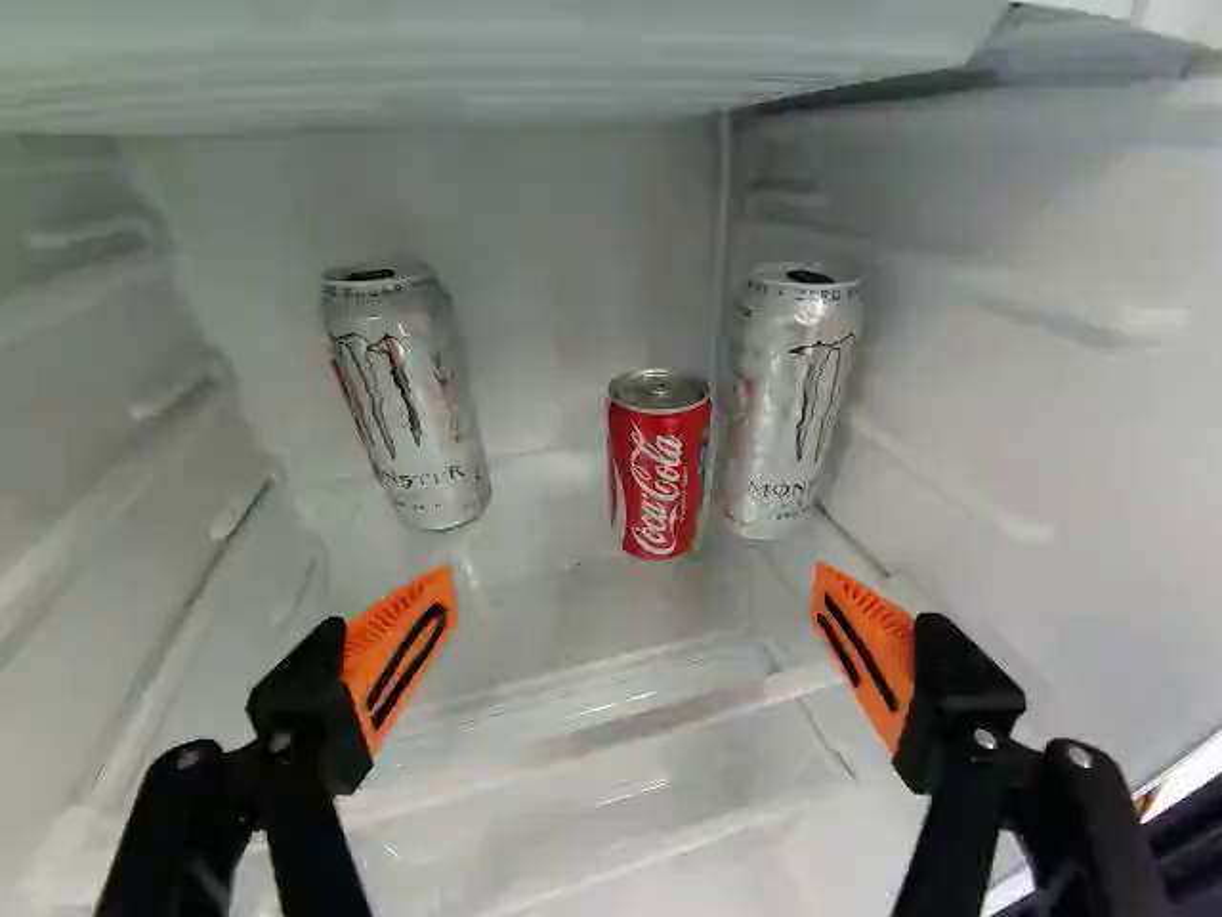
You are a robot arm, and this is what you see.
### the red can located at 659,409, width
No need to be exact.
52 millimeters

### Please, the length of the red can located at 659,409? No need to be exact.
111 millimeters

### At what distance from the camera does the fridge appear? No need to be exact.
188 millimeters

